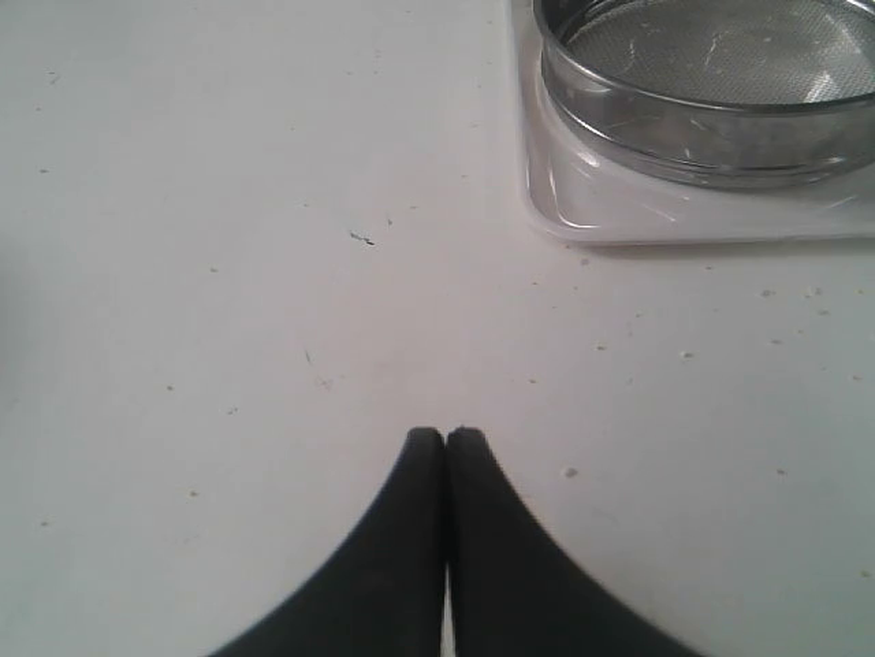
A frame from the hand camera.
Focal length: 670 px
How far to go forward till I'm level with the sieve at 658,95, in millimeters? 198 millimeters.
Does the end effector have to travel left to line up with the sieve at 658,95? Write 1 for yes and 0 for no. 0
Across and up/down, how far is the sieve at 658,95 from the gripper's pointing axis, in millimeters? Right: 93 millimeters, up: 52 millimeters.
